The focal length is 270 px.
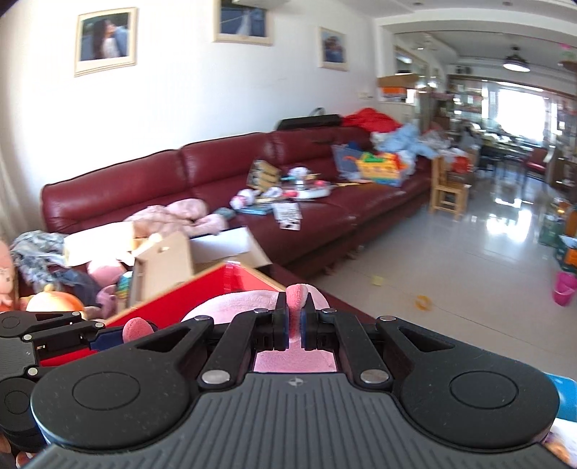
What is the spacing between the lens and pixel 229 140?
5.662 ft

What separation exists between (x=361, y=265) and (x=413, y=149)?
1.407m

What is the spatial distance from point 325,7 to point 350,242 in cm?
240.6

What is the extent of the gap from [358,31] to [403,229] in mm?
2341

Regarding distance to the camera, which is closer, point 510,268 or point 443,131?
point 510,268

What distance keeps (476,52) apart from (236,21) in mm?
4415

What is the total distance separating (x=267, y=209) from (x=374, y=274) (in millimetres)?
791

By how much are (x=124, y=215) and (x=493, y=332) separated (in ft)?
6.826

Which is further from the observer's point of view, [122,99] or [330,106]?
[330,106]

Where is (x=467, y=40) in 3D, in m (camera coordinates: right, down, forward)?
(2.710, -3.089, 2.797)

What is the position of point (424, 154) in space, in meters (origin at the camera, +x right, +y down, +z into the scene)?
(1.276, -0.795, 2.420)

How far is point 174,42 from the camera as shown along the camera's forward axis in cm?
135.3

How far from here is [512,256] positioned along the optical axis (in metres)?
1.689

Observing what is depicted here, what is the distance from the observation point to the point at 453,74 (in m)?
4.166

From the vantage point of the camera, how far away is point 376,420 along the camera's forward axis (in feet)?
0.138

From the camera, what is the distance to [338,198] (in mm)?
1771

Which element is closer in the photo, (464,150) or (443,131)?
(464,150)

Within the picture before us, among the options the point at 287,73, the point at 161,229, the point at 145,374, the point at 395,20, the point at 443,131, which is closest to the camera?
the point at 145,374

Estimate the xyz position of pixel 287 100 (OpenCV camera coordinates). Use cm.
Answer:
(-8.4, -114.5, 212.5)

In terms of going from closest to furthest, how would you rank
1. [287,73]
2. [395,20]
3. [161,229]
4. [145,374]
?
[145,374] < [161,229] < [287,73] < [395,20]

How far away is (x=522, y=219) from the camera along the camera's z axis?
2313 millimetres

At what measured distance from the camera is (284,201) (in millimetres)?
1607

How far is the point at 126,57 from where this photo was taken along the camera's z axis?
3.877ft
